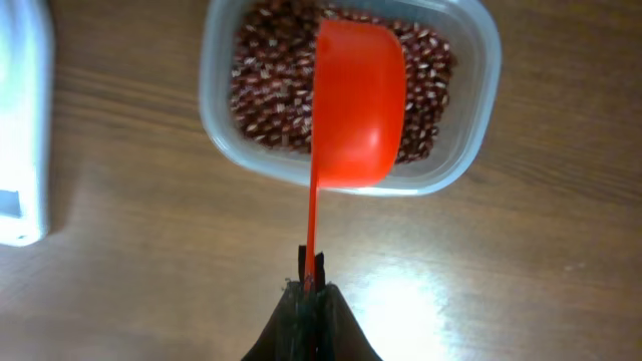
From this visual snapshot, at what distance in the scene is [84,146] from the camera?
25.1 cm

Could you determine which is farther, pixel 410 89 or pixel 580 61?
pixel 580 61

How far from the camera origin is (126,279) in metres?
0.273

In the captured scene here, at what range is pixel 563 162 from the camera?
0.268 m

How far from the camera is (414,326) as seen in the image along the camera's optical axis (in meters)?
0.292

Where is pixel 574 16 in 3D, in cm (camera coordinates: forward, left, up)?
(24.7, -19.6, 12.5)

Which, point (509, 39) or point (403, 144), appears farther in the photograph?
point (509, 39)

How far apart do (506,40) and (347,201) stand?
0.572 ft

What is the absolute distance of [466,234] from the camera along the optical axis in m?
0.277

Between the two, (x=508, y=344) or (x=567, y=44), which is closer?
(x=567, y=44)

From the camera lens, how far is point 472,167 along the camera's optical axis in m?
0.266

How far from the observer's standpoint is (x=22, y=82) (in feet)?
0.712

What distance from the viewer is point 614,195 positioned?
275 mm

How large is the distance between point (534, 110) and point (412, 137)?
4.75 inches

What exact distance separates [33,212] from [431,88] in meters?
0.302

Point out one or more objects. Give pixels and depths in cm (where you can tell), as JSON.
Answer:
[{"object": "beans", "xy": [266, 84], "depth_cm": 19.5}, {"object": "clear tub", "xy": [471, 150]}, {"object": "orange-red scoop", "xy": [356, 104]}]

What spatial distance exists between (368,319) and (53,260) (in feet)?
0.892

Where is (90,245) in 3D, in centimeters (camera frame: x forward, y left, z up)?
(26.6, 18.8, -5.4)
